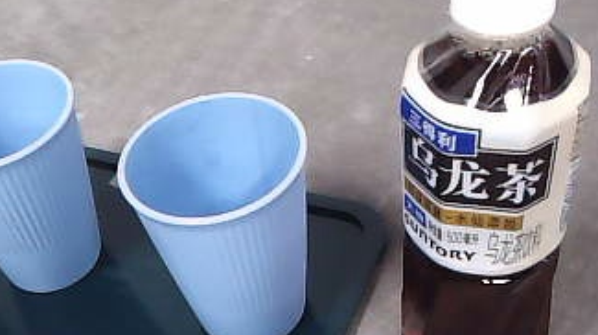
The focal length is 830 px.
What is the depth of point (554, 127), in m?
0.256
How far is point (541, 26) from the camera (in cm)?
24.9
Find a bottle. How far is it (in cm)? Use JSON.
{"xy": [495, 94], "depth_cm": 25.3}
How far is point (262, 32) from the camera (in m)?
0.596
